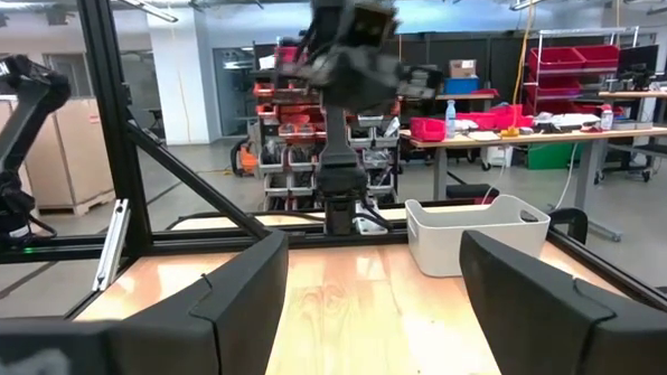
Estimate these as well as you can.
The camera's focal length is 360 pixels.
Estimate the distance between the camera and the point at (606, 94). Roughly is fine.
3.4 metres.
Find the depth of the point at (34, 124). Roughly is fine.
0.6 metres.
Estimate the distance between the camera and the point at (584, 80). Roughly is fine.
3.8 metres.
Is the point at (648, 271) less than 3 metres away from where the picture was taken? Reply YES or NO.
YES.
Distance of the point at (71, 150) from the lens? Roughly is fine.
3.3 metres.
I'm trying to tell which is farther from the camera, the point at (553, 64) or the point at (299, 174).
The point at (553, 64).
